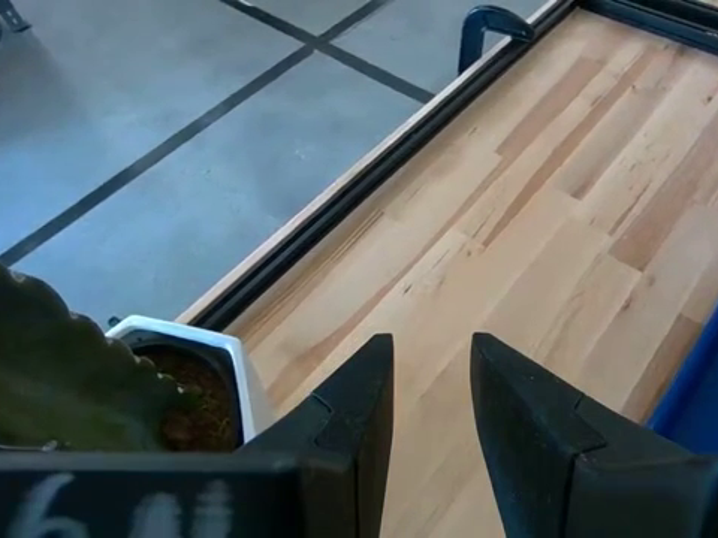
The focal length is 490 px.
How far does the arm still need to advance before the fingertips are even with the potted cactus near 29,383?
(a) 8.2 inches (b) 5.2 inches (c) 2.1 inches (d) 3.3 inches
c
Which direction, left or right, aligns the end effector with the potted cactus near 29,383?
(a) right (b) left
b
